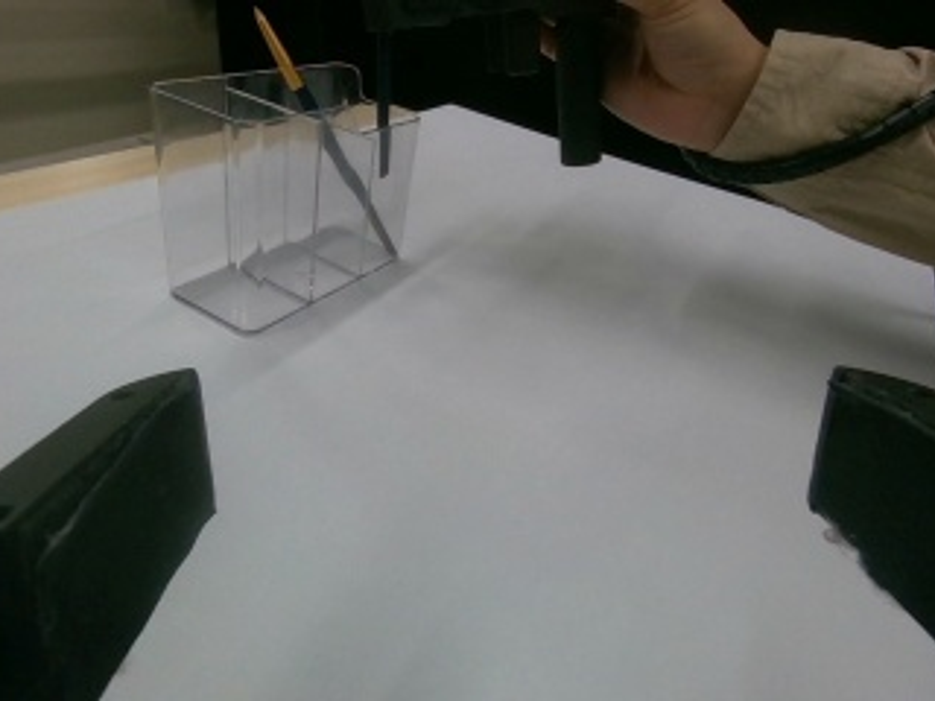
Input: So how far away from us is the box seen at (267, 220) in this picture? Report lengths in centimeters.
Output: 27.6 centimeters.
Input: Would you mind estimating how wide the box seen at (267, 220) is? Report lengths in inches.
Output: 5.1 inches.
